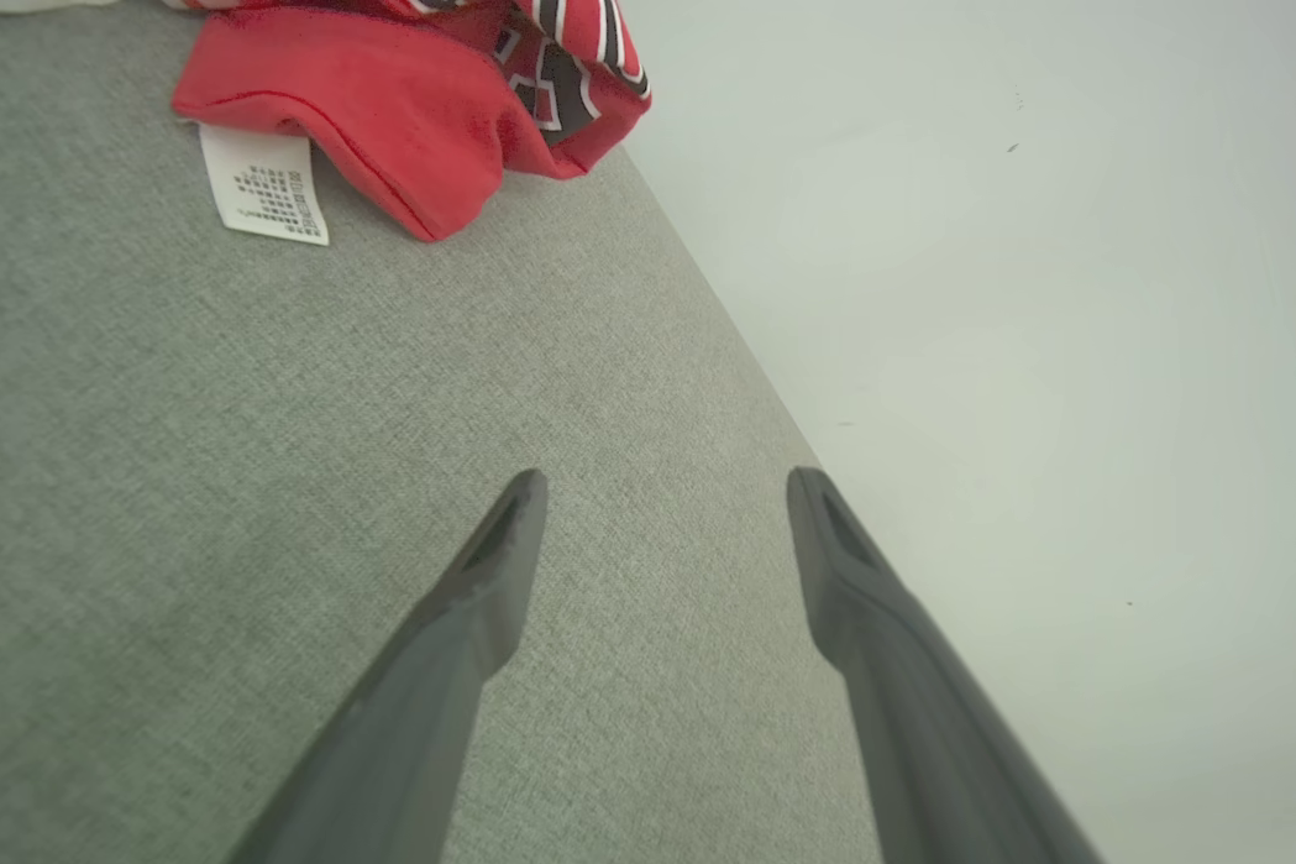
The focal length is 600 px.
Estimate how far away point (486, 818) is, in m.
0.15
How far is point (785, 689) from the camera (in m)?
0.28
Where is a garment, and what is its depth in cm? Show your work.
Position in the image: (425, 85)
Endpoints: (198, 121), (638, 121)
Size in pixels = 638 - 198 = 440 px
Real size ≈ 13.5 cm
Distance = focal length · real size / size in pixels = 600 · 13.5 / 440 = 18.4 cm
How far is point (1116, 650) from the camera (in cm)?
76.3
